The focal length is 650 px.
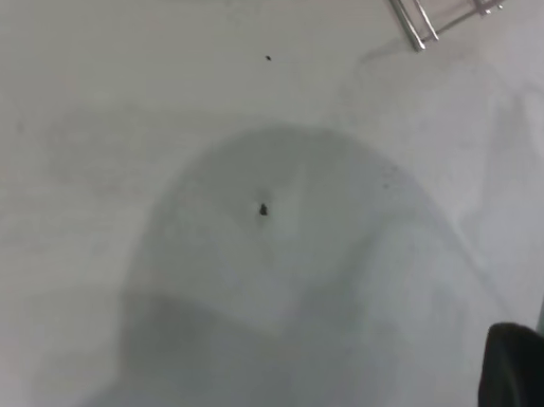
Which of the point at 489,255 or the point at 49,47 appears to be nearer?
the point at 49,47

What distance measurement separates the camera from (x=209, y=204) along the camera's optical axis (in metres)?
0.227

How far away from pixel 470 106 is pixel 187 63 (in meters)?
0.196

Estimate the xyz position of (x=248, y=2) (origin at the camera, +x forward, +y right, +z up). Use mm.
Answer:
(266, -10, 81)

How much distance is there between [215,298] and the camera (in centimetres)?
22.1

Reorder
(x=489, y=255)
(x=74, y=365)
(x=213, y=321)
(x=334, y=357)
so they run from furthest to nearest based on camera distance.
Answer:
(x=489, y=255)
(x=334, y=357)
(x=213, y=321)
(x=74, y=365)

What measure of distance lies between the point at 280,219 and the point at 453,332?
0.117 meters

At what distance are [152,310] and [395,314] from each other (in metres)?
0.123

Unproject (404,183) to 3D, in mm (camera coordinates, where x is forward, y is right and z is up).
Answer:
(312, 64, 10)

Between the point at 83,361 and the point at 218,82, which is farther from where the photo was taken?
the point at 218,82

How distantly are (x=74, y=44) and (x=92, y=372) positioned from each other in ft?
0.332

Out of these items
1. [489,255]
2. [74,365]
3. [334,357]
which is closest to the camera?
[74,365]

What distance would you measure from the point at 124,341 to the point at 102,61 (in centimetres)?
9.0

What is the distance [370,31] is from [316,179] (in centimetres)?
9.5

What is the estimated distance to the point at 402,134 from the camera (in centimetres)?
31.9

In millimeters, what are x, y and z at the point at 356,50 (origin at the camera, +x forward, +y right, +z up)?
(309, 40, 73)

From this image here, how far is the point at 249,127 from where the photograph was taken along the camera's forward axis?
0.821 feet

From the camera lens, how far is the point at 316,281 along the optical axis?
0.257 meters

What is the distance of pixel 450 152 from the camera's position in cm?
34.5

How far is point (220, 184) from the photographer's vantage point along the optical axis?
233 mm

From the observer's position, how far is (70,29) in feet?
0.684

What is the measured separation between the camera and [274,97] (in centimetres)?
26.4

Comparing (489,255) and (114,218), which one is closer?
(114,218)
